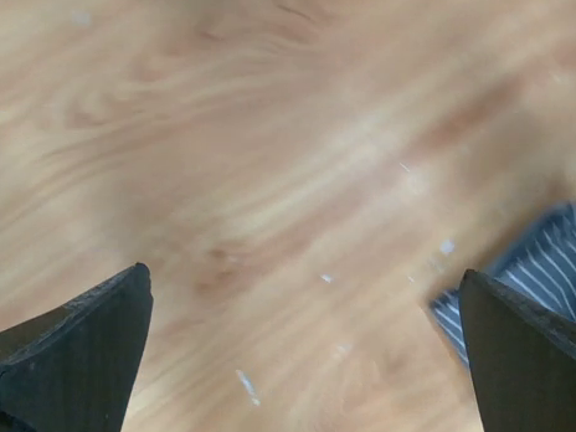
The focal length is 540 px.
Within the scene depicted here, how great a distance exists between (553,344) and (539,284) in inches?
8.65

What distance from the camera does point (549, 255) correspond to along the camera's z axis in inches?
11.43

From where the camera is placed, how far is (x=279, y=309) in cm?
28.3

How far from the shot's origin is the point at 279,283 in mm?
282

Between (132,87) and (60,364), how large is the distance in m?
0.191

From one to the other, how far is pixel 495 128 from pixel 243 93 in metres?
0.141

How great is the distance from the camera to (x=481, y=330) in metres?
0.129

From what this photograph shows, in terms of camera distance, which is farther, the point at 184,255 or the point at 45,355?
the point at 184,255

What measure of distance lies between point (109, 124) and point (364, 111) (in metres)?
0.128

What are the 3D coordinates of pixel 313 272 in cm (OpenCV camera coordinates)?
(1.4, 3.0, 28.5)

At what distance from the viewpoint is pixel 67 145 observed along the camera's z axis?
259 millimetres

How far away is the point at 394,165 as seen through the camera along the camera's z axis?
28.7 cm

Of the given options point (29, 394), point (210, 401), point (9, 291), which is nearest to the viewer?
point (29, 394)

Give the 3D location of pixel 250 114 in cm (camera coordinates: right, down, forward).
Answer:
(-1.9, -5.1, 27.2)

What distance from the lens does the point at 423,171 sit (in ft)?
0.952

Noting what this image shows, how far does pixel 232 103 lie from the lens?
0.887 feet

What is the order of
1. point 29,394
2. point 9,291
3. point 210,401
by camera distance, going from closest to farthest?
point 29,394
point 9,291
point 210,401

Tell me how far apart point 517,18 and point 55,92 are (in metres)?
0.244

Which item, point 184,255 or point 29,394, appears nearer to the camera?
point 29,394

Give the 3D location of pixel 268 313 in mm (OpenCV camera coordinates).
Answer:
(-10, 51, 282)

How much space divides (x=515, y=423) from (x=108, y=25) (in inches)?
9.44

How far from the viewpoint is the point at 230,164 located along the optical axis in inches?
10.73
